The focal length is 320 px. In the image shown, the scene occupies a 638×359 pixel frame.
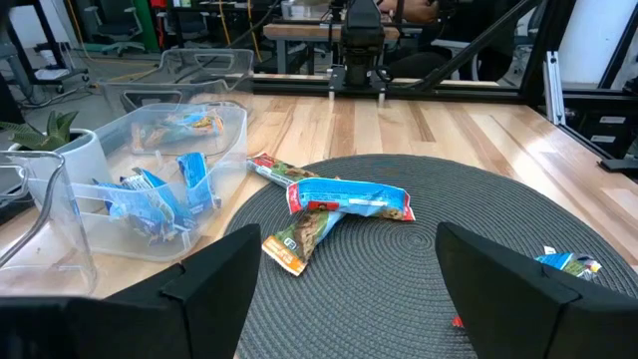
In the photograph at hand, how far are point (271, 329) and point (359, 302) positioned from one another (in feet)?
0.232

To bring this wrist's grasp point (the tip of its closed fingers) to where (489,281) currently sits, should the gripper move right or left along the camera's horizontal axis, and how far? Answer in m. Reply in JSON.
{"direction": "right", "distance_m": 0.031}

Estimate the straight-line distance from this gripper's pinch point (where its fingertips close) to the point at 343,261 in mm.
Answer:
191

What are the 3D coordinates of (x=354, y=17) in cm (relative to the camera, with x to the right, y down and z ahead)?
(6.4, -32.1, 62.4)

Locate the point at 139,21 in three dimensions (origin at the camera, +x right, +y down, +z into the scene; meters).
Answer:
(-2.564, -2.265, 4.495)

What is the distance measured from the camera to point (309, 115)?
2.000ft

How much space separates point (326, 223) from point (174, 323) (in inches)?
10.09

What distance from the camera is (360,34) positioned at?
62.7cm

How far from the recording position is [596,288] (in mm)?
63

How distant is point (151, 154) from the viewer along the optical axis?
1.530ft

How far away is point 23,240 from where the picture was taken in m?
0.225

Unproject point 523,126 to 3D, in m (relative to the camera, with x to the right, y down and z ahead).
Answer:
(0.363, -0.101, 0.574)

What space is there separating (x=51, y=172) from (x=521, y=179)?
0.506 m

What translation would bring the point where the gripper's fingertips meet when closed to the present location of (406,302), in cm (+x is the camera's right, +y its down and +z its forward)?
(5.7, 7.7, 14.6)

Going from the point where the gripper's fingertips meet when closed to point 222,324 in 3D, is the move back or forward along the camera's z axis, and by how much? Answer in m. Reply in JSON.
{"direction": "back", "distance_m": 0.034}

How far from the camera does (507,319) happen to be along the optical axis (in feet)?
0.236

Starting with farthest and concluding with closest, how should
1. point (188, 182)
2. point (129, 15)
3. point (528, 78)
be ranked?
1. point (129, 15)
2. point (528, 78)
3. point (188, 182)

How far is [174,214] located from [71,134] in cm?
17.1

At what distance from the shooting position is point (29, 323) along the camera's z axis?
1.37 inches

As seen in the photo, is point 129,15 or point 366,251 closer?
point 366,251

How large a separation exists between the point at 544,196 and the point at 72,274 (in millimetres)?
502

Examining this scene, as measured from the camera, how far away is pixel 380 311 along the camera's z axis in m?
0.249

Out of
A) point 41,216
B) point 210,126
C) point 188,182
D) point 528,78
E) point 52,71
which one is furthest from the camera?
point 52,71

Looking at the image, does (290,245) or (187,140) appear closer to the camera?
(290,245)

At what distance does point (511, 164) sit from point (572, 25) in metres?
0.404

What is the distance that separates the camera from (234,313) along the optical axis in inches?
3.29

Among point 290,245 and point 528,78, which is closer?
point 290,245
